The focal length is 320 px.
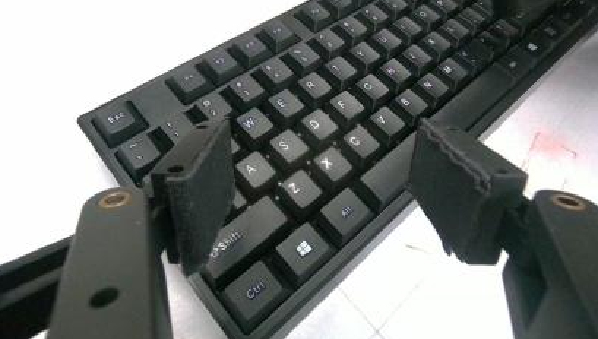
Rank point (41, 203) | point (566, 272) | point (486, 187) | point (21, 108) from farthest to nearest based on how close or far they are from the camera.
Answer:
point (21, 108) > point (41, 203) > point (486, 187) > point (566, 272)

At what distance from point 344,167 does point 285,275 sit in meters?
0.05

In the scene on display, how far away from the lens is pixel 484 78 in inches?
6.93

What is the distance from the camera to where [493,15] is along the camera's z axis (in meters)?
0.20

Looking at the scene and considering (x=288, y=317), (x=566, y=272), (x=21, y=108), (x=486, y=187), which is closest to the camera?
(x=566, y=272)

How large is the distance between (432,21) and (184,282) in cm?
19.7

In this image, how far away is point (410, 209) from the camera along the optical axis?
0.15 metres

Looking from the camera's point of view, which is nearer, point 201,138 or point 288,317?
point 201,138

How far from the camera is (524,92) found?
18.0 cm

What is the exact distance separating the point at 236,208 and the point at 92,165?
79mm

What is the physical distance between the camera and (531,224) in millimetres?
68

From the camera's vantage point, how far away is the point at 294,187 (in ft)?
0.44

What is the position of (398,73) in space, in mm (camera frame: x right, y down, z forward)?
(53, -51, 170)

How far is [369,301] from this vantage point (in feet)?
0.44

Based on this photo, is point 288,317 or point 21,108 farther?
point 21,108

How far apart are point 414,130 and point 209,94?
10.4cm

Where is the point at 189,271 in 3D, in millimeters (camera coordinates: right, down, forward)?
(-28, 26, 82)

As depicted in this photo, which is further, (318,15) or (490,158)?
(318,15)

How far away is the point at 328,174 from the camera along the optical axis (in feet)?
0.46

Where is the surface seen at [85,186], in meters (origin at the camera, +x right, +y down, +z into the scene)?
(-0.100, 0.008, 0.148)

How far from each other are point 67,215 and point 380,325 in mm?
144

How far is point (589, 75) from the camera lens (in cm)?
21.1

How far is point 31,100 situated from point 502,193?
21.4cm
